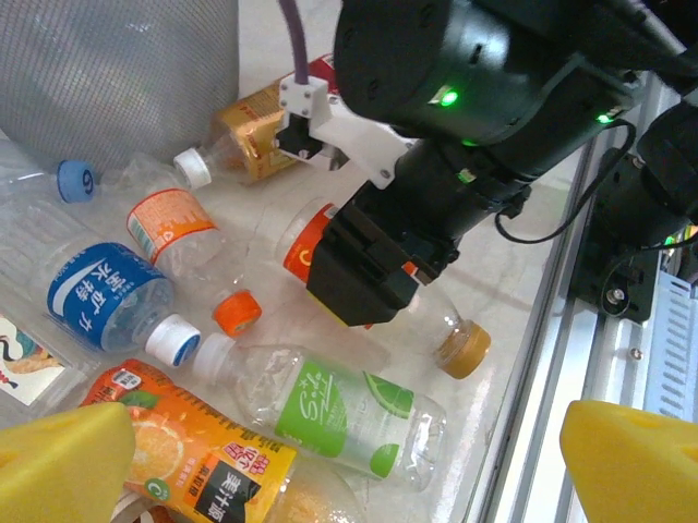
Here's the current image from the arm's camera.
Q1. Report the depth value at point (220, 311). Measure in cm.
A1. about 29.2 centimetres

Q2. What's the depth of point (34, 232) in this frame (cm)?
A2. about 28.5 centimetres

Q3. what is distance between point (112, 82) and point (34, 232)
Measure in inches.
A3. about 4.5 inches

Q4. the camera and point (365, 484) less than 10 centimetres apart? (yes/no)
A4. no

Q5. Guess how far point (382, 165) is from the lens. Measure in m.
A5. about 0.223 metres

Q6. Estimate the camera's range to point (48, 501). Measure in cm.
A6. about 6.8 centimetres

